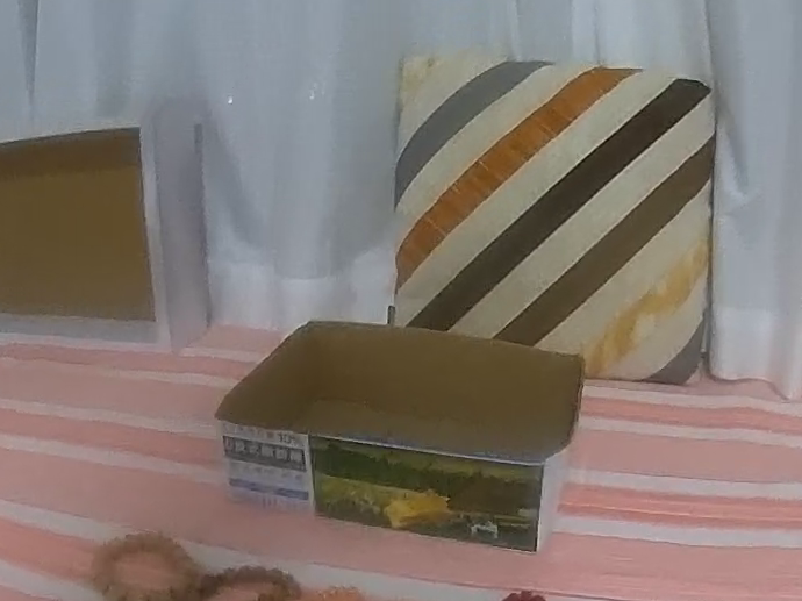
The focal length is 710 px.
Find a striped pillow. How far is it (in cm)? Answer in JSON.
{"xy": [555, 193], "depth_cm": 79.1}
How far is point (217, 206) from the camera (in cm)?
91.1
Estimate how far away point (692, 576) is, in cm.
52.6
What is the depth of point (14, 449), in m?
0.65
